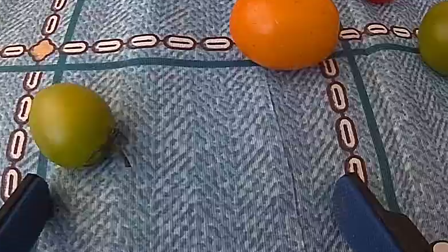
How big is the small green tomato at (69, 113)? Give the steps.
Actual size ~ 2.9 cm
Edge pixels: (62, 82), (83, 168)
Apparent size = sqrt((83 - 62)**2 + (168 - 82)**2) = 89 px
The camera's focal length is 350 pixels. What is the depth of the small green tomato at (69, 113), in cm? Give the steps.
Depth = focal length * actual size / apparent size = 350 * 2.9 / 89 = 11.4 cm
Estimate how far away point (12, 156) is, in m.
0.121
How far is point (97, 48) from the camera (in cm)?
15.2
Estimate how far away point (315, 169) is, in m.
0.117
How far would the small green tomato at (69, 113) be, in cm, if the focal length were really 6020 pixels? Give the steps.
Depth = focal length * actual size / apparent size = 6020 * 2.9 / 89 = 196.2 cm
